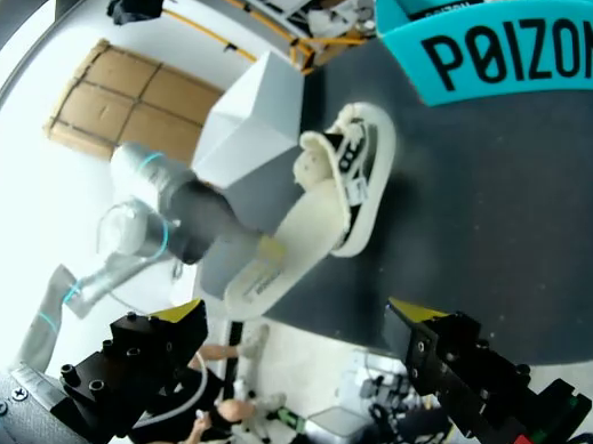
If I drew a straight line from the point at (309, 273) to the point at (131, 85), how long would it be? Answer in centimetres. It's about 168.5 centimetres.
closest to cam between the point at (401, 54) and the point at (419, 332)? The point at (419, 332), it seems.
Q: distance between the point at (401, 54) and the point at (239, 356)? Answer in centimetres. approx 175.3 centimetres
